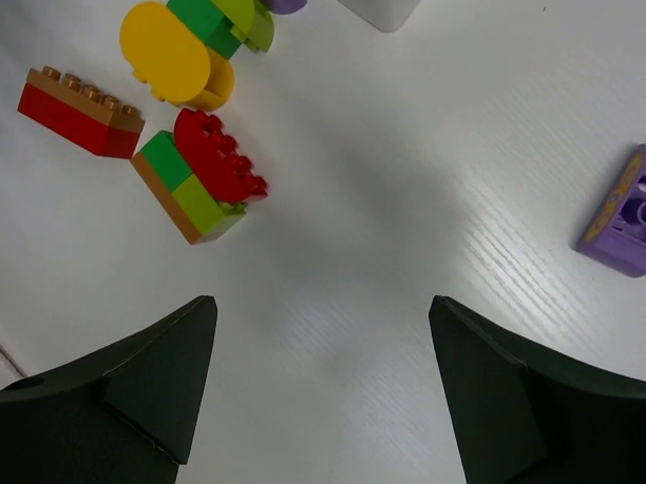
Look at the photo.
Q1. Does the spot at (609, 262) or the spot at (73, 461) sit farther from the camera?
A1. Probably the spot at (609, 262).

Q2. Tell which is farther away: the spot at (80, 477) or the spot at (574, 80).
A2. It would be the spot at (574, 80).

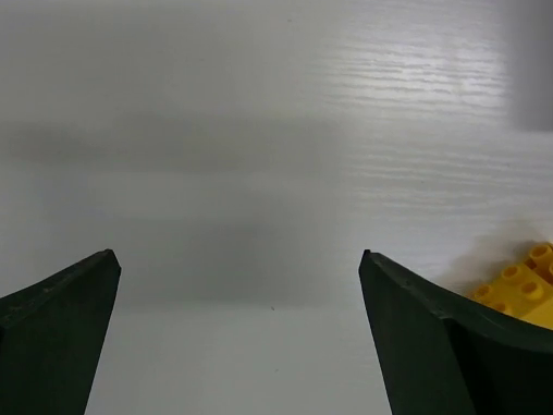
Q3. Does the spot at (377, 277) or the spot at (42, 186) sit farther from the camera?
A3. Probably the spot at (42, 186).

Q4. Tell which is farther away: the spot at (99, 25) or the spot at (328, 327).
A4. It would be the spot at (328, 327).

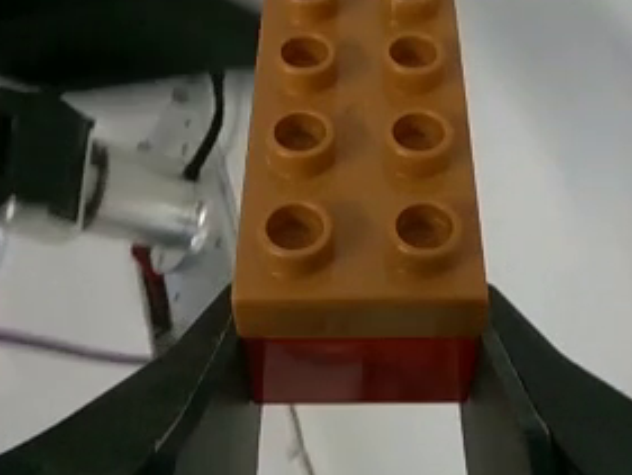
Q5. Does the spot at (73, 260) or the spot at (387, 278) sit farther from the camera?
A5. Probably the spot at (73, 260).

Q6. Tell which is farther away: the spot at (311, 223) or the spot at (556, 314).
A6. It would be the spot at (556, 314).

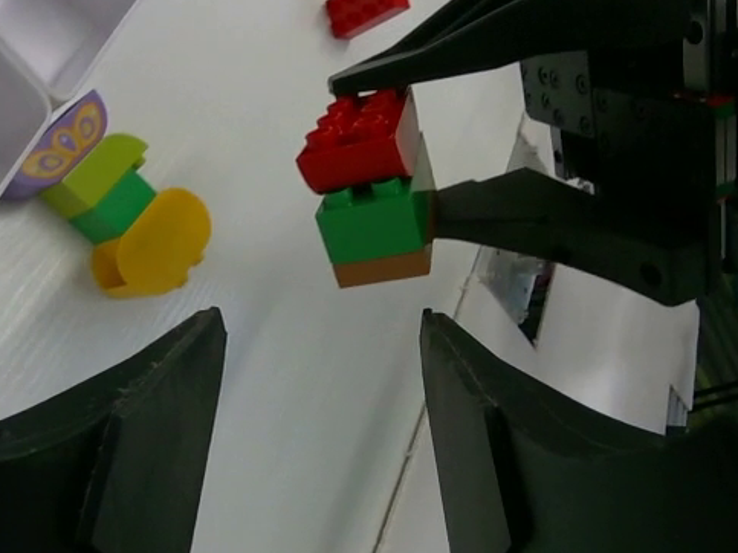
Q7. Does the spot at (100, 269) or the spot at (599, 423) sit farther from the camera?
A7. Probably the spot at (100, 269).

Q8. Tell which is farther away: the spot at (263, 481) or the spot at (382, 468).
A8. It would be the spot at (382, 468).

